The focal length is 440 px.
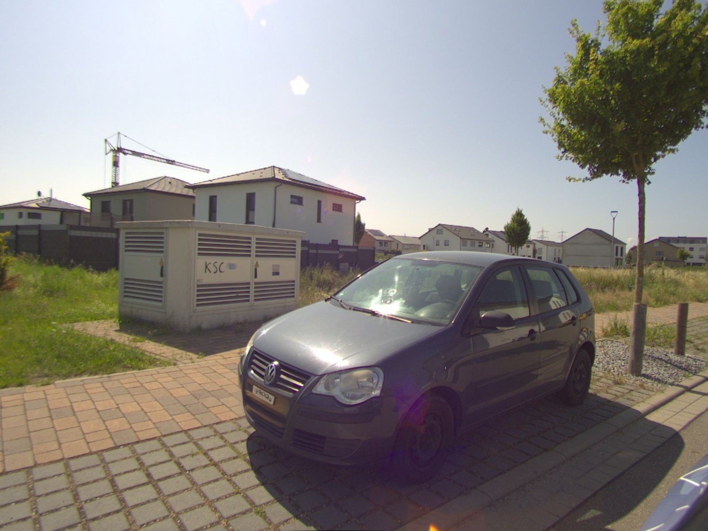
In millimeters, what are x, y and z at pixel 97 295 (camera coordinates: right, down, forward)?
(-6093, 690, 10257)

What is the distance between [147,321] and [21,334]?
1839 millimetres

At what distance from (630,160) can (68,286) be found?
11.4m

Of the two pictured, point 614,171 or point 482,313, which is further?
point 614,171

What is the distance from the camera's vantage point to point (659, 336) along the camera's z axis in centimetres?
841

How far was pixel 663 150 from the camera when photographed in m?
7.41

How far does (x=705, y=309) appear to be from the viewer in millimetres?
14205

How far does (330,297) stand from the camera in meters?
4.14

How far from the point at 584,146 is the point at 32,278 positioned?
14.4 metres

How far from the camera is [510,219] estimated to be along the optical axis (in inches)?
1565

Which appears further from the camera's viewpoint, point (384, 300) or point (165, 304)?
point (165, 304)

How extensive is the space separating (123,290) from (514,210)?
123 ft

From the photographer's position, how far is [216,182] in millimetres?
33108

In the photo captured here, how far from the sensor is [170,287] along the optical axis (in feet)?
23.4

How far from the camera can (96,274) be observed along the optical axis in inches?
488

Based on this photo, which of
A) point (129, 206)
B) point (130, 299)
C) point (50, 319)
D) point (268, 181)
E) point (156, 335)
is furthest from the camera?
point (129, 206)

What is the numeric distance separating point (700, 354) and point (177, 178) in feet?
152

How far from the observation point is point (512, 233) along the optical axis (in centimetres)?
4052

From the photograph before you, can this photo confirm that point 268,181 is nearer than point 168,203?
Yes

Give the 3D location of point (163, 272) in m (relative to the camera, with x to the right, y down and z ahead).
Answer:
(-3.12, 0.12, 7.09)

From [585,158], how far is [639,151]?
749 mm

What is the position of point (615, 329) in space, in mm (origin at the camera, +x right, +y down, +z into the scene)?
(5053, 1199, 8683)

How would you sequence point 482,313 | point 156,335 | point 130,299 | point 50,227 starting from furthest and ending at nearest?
point 50,227, point 130,299, point 156,335, point 482,313
